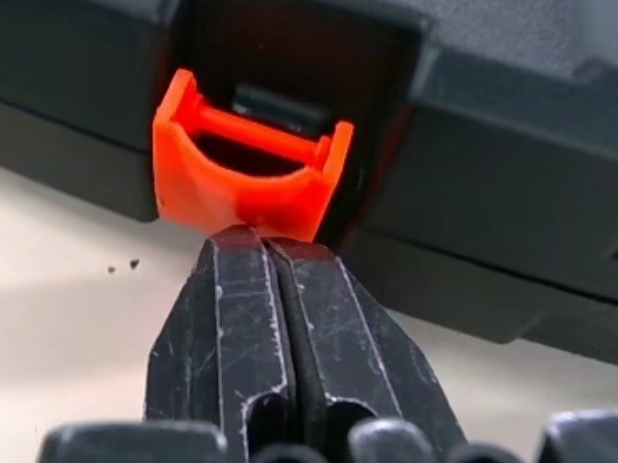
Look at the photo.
How far back from the lens is the small orange latch near x=249, y=161? Answer: 10.3 cm
What's the camera's distance to the surface at x=141, y=89? Answer: 9.8 cm
Given the surface at x=146, y=203 and the surface at x=49, y=36, return the one farther from the camera. Answer: the surface at x=146, y=203
